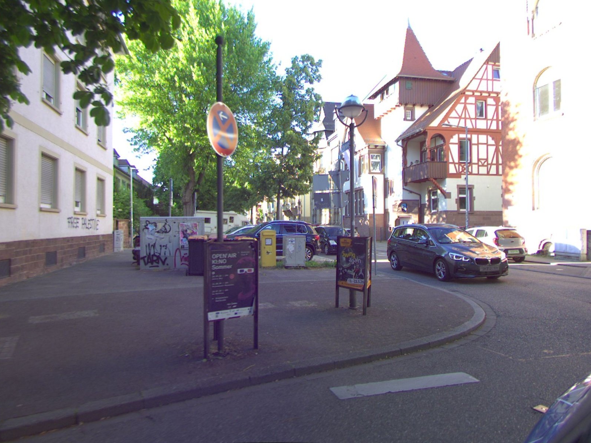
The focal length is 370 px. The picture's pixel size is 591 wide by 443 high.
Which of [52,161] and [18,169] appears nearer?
[18,169]

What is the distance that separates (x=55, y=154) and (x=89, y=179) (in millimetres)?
3481

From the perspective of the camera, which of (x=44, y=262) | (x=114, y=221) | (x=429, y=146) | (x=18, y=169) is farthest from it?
(x=429, y=146)

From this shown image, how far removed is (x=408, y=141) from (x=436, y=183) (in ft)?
14.5

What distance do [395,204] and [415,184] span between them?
247 cm

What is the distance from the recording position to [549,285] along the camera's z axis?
9.33 m

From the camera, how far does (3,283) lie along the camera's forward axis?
796 cm

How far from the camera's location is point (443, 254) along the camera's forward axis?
506 inches

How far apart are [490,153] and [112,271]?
98.5 feet

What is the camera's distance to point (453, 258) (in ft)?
34.9

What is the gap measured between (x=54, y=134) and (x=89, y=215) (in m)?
4.30

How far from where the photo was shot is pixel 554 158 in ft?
57.3

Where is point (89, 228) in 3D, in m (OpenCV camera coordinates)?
(-8.27, 0.28, 14.28)

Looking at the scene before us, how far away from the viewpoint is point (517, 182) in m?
19.1

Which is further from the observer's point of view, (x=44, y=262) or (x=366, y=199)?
(x=366, y=199)

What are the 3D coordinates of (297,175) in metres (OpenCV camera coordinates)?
(0.13, -2.90, 24.00)

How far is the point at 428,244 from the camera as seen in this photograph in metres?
11.7

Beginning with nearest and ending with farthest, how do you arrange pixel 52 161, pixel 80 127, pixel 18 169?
pixel 18 169 < pixel 52 161 < pixel 80 127

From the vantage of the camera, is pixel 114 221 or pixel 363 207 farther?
pixel 363 207

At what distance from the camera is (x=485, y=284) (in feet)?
31.9

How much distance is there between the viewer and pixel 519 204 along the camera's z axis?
19.0m

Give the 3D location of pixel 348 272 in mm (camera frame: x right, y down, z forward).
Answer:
(929, 862, 6524)

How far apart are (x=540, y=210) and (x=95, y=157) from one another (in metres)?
20.2
